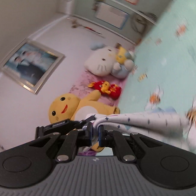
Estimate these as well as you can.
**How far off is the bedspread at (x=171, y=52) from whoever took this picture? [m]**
The depth is 0.452 m.

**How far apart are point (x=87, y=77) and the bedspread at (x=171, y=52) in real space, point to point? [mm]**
My estimate is 1051 mm.

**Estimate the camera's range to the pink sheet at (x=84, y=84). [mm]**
Looks like 1330 mm.

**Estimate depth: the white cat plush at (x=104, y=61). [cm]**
Roughly 124.4 cm.

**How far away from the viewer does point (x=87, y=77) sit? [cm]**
Roughly 137.0 cm.

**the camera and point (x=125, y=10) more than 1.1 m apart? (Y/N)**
Y

